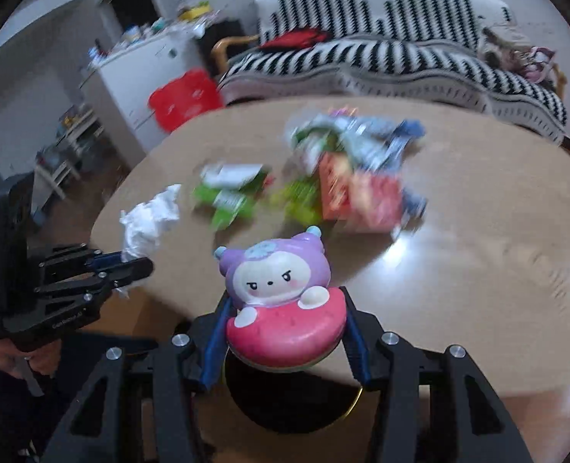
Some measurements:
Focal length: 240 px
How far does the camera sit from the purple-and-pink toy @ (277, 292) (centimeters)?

9.8 cm.

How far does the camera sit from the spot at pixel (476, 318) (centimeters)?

15.2 cm.

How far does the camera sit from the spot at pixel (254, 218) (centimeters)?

29.7 cm.

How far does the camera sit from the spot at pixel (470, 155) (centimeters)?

27.2 cm.

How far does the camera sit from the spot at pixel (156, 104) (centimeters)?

83.3 cm.

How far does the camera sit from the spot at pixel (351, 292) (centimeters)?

20.6 cm.

